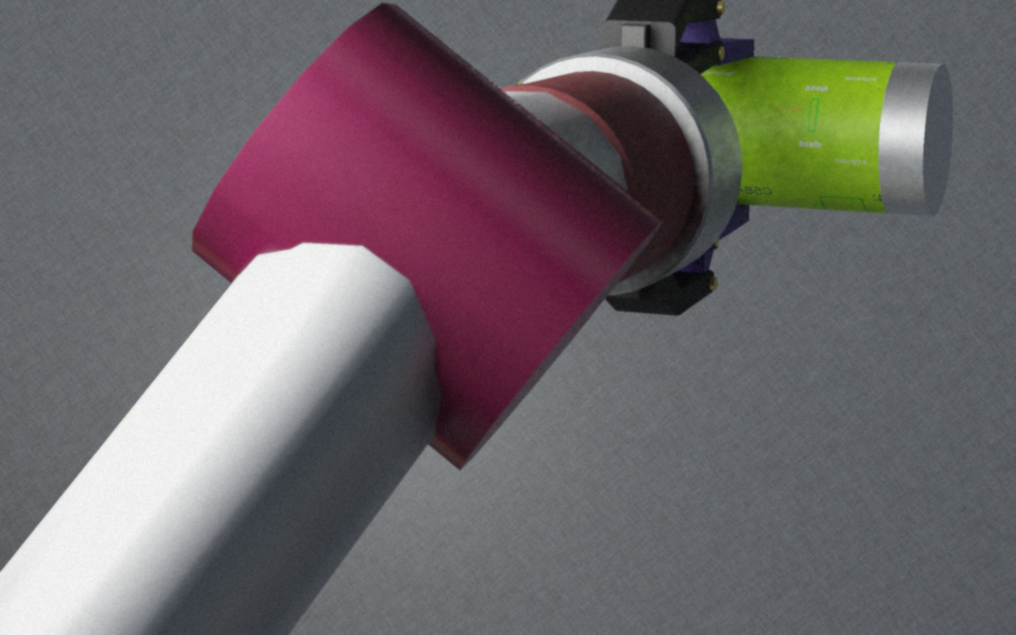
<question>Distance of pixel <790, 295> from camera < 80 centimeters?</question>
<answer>no</answer>
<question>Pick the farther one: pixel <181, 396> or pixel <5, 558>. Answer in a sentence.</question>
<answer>I'd go with pixel <5, 558>.</answer>
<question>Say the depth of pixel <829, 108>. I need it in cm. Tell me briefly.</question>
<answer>Close to 84 centimeters.</answer>
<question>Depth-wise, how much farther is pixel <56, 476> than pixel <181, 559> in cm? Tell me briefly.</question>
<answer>126 centimeters.</answer>
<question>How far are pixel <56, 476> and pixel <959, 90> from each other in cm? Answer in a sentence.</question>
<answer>I get 73 centimeters.</answer>
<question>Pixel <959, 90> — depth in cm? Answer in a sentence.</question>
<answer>That's 183 centimeters.</answer>
